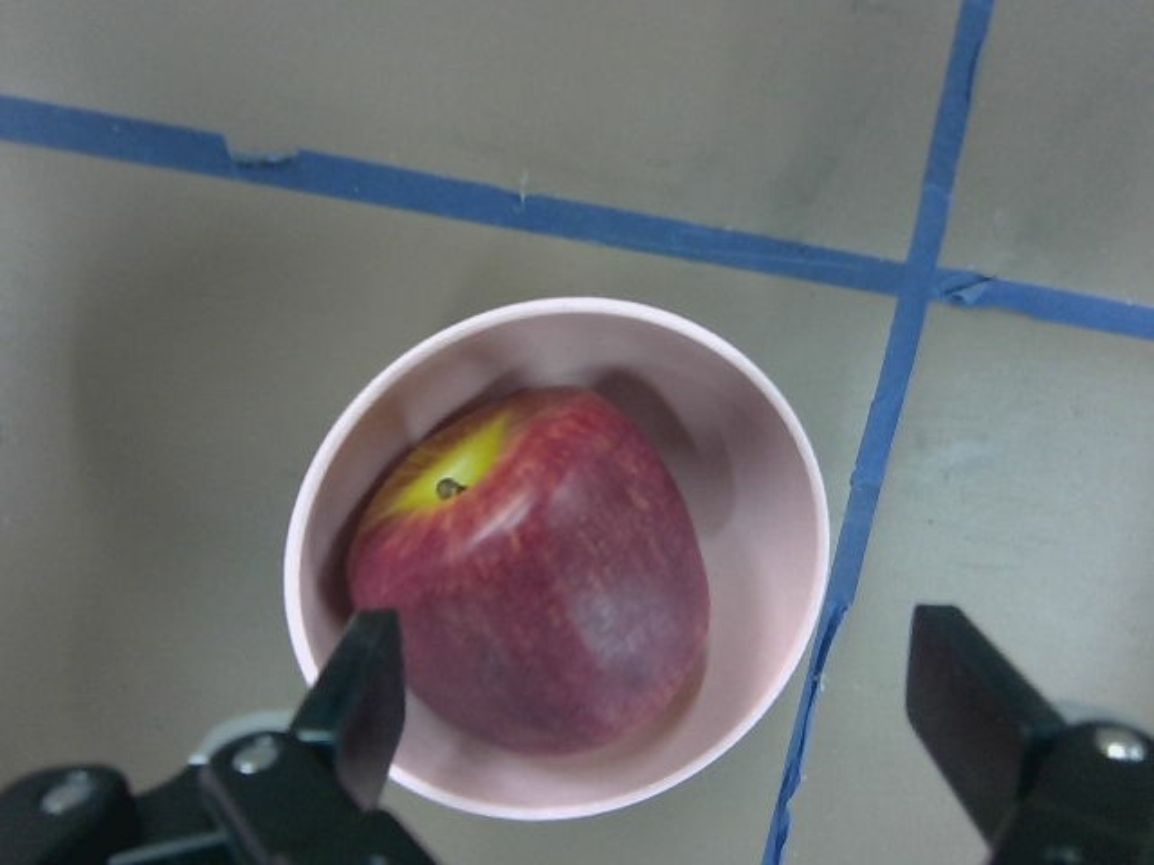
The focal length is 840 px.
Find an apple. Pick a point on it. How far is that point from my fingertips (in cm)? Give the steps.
Where the fingertips would meet: pixel (652, 634), depth ≈ 15.9 cm
Apple: pixel (527, 541), depth ≈ 17.3 cm
Ahead = object depth − fingertip depth = 17.3 − 15.9 = 1.4 cm
Right of the fingertips ≈ -2.5 cm
Down from the fingertips ≈ -1.6 cm
Distance = √(ahead² + right² + down²) = √(1.4² + (-2.5)² + (-1.6)²) = 3.3 cm
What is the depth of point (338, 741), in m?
0.110
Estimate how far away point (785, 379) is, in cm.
24.2
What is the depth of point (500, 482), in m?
0.177
